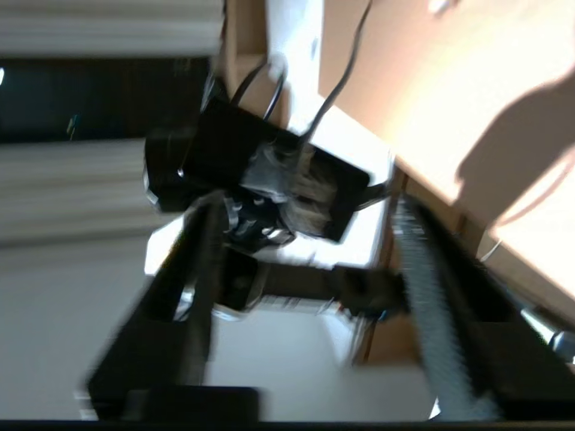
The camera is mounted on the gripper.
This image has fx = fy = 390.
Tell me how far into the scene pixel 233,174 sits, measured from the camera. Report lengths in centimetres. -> 22.4 cm.
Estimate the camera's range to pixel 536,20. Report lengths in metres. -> 0.440 m.
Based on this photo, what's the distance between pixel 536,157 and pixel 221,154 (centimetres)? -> 41.0 cm.
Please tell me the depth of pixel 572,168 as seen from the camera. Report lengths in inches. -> 16.5 in.
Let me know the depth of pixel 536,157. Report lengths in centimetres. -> 45.9 cm.
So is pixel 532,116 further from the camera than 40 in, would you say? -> No.
